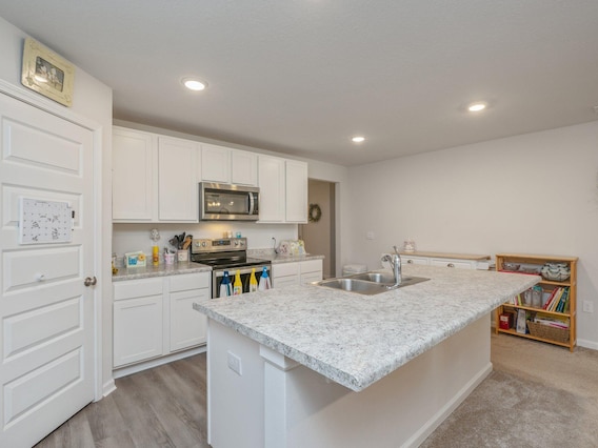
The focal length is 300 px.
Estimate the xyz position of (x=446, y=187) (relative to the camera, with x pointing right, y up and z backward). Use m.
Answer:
(2.08, 0.51, -4.22)

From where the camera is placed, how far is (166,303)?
2.75 m

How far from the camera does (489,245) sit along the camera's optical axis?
12.6 ft

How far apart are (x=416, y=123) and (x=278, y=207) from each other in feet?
6.50

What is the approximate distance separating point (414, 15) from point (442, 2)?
137mm

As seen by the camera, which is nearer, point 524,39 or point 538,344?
point 524,39

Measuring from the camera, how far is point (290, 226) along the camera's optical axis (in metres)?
4.67

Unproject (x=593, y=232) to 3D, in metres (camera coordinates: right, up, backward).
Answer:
(3.08, -0.09, -3.12)

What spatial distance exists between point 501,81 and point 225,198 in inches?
110

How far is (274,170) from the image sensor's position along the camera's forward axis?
159 inches

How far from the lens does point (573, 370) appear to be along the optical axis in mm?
2661

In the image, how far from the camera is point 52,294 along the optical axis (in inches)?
73.8

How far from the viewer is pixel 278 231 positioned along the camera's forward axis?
14.8 ft

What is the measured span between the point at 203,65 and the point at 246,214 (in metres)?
1.89

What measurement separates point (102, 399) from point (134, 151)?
208 cm

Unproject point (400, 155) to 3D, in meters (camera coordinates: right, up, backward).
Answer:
(1.56, 1.06, -4.59)

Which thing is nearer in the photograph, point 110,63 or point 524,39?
point 524,39

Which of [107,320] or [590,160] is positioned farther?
[590,160]

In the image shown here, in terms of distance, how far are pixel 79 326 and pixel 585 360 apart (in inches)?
173

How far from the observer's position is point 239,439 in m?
1.43

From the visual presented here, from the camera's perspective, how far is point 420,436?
1.74 m

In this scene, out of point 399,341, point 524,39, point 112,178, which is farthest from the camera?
point 112,178

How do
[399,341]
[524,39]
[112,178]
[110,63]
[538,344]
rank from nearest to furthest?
1. [399,341]
2. [524,39]
3. [110,63]
4. [112,178]
5. [538,344]
